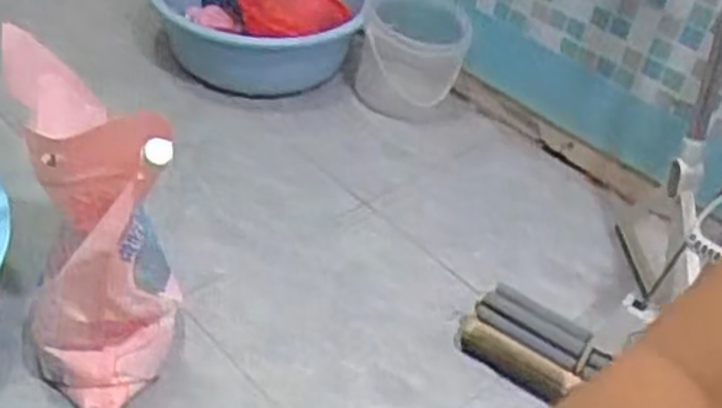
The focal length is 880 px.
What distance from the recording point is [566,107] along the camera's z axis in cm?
130.2

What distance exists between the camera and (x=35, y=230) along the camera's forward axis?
1106 millimetres

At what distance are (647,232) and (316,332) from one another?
45.5cm

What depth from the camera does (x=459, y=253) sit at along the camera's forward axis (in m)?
1.134

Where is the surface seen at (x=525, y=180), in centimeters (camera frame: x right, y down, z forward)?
(23.7, -3.5, 127.6)

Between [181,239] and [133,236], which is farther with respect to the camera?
[181,239]

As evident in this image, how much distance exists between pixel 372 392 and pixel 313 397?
0.215 feet

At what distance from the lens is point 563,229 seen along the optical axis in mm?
1190

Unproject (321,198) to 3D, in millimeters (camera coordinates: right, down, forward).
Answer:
(-54, -7, 1203)

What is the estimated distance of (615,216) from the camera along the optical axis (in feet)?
3.977

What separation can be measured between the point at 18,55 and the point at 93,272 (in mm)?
215

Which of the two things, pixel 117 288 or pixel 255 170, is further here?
pixel 255 170

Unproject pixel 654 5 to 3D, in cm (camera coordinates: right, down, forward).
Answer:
(38.6, -26.2, 116.9)

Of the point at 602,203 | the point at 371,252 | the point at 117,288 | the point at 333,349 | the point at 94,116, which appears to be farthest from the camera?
the point at 602,203

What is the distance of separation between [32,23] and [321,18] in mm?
520

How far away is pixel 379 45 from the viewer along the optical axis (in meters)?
1.377

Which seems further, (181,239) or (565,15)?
(565,15)

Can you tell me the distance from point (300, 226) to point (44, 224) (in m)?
0.330

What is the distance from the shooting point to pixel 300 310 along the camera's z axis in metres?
1.027

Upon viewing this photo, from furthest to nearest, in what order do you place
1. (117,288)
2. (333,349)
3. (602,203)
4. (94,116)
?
1. (602,203)
2. (333,349)
3. (94,116)
4. (117,288)

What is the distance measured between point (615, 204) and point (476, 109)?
285mm

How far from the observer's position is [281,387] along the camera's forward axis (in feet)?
3.057

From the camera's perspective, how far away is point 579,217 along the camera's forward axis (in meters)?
1.212
